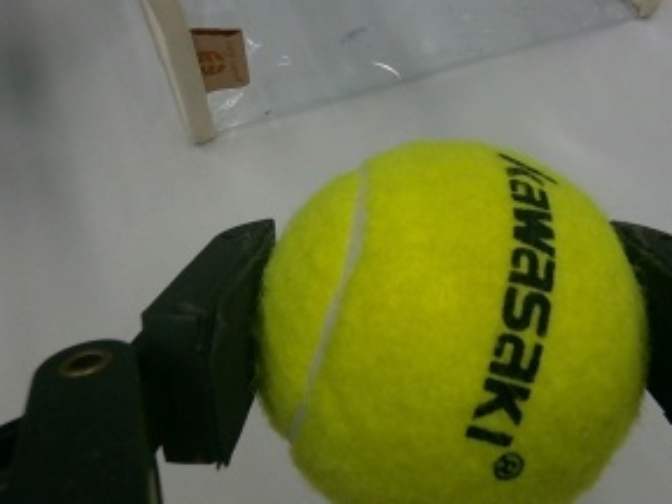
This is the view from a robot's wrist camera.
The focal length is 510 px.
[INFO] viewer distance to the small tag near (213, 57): 18.6 centimetres
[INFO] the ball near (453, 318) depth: 6.5 centimetres
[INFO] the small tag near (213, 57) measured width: 1.8 centimetres
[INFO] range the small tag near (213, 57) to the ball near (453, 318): 16.0 centimetres
